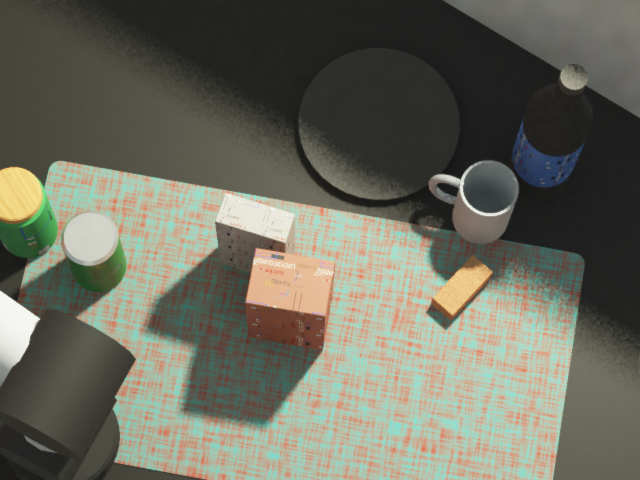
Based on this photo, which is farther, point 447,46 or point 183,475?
point 447,46

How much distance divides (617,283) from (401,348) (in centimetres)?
27.5

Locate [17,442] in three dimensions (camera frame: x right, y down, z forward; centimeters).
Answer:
(-33.1, 22.2, 209.0)

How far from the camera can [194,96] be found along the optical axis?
2.37m

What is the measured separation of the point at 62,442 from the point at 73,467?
321 millimetres

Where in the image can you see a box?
(461,287)

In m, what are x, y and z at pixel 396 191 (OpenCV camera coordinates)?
(0.093, -0.059, 2.322)

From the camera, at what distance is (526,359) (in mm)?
2276

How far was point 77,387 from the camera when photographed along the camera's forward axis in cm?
181.1

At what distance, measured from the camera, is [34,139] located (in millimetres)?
2349

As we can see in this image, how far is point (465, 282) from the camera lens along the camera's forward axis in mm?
2277

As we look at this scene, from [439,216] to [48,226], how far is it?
0.47 metres

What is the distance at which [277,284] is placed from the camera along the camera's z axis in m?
2.13

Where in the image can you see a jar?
[25,214]

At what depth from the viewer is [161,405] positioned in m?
2.25

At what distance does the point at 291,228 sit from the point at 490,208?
29.5cm

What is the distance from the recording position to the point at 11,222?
2171mm

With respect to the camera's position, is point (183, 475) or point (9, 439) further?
point (183, 475)

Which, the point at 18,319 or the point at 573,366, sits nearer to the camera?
the point at 18,319
